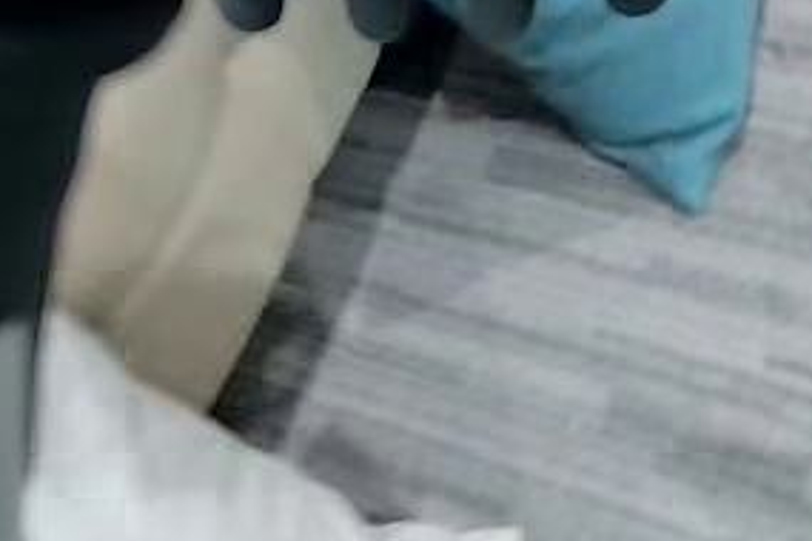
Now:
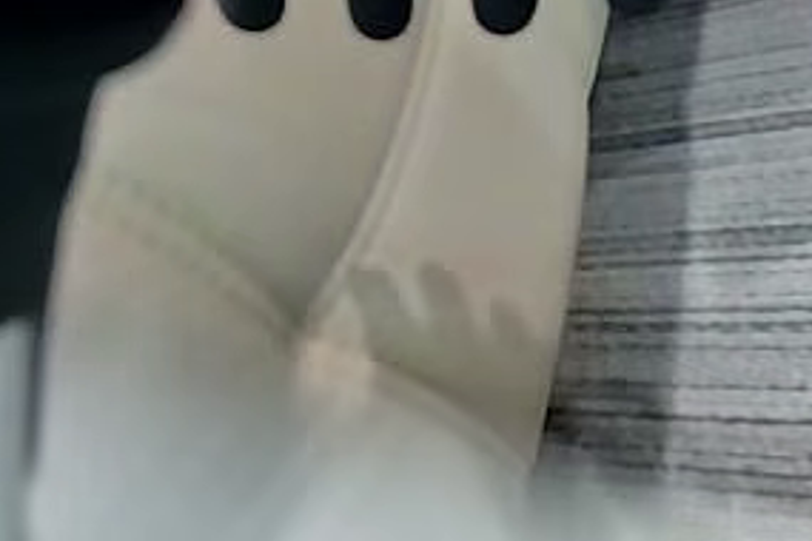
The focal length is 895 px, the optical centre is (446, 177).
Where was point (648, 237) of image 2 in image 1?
[333, 273]
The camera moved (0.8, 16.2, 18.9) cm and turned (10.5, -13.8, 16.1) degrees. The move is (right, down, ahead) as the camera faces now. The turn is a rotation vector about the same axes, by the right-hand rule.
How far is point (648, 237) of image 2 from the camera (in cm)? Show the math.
In image 1: (333, 273)
Lens distortion: small
Corrected for the turn = (333, 273) rotated by (-10.5, 13.8, -16.1) degrees = (603, 441)
Shift in y = 441 − 237 = 204 px
Pixels from centre = 441 − 177 = 264 px
Depth = (focal length × move down − pixels from centre × move ahead) ÷ shift = (895 × 16.2 − 264 × 18.9) ÷ 204 = (14499 − 4989.6) ÷ 204 = 9509.4 ÷ 204 = 46.6 cm
